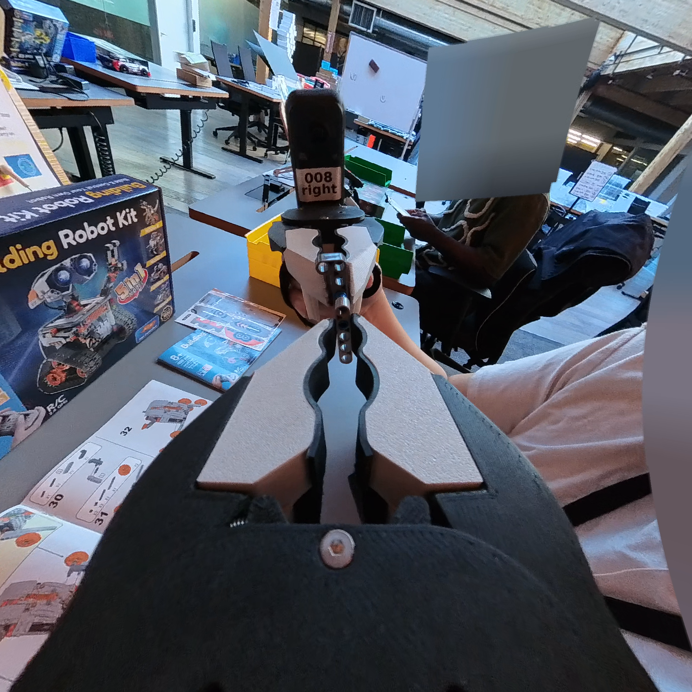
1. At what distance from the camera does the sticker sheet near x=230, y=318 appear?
575 millimeters
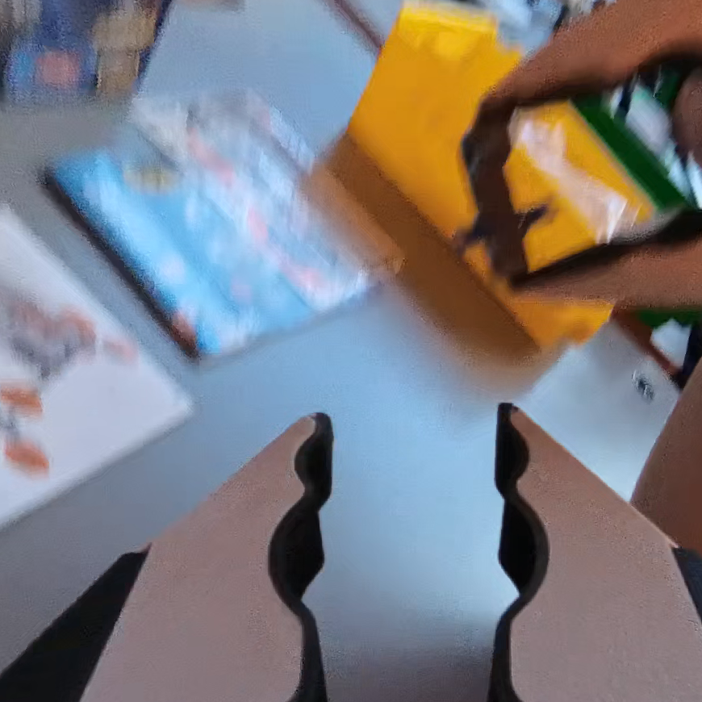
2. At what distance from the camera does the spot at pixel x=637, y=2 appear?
139 millimeters
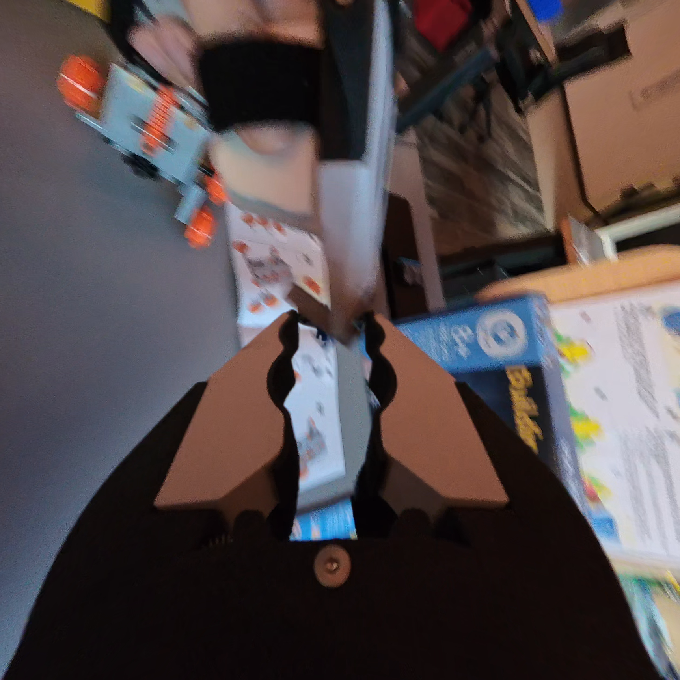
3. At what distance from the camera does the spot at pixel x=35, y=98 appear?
253 millimeters
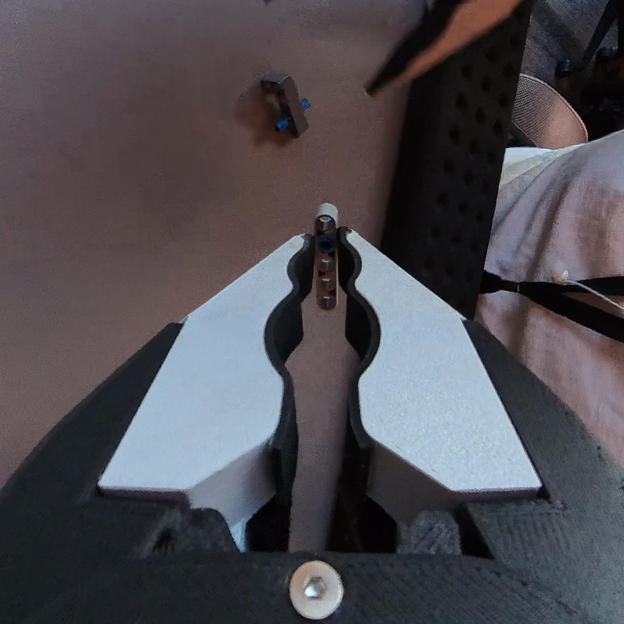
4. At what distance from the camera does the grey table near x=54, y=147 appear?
170 millimeters
